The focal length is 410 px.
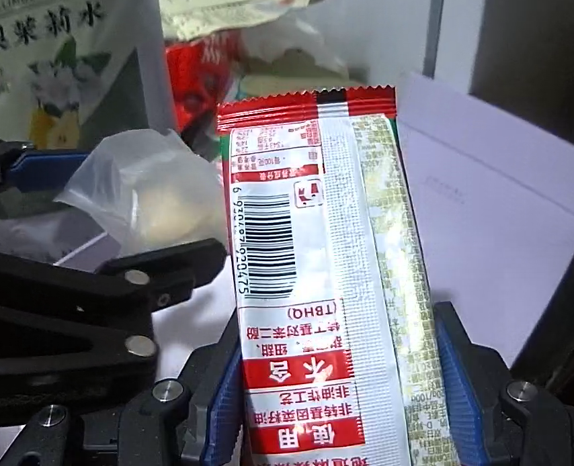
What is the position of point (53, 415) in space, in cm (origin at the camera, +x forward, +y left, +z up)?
(7.2, 5.1, -3.9)

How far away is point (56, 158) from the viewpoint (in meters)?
0.161

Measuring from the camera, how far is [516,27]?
331 mm

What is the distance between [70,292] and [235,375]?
0.049 meters

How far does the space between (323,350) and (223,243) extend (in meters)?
0.071

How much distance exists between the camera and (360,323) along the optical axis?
0.097 metres

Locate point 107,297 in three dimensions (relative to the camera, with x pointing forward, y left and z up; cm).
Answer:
(10.4, 4.9, -1.8)

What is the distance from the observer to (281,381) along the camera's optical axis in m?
0.094

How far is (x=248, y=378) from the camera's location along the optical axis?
0.095m

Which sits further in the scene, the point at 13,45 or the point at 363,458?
the point at 13,45

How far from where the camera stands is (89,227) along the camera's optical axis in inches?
10.89

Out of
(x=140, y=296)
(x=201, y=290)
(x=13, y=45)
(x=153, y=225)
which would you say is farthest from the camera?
(x=201, y=290)

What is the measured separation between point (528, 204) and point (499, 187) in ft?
0.097

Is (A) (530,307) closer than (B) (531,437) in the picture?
No

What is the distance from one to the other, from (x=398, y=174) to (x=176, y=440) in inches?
3.44

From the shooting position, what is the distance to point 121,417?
74 millimetres

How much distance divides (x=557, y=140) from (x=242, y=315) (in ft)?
1.038

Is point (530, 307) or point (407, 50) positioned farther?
point (407, 50)

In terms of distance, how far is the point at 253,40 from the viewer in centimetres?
39.7

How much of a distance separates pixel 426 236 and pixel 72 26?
243mm

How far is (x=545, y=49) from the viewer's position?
0.406 m

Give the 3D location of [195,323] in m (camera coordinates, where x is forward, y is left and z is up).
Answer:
(0.261, 0.060, -0.059)

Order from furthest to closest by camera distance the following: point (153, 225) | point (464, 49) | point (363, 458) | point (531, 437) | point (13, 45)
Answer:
1. point (464, 49)
2. point (13, 45)
3. point (153, 225)
4. point (363, 458)
5. point (531, 437)
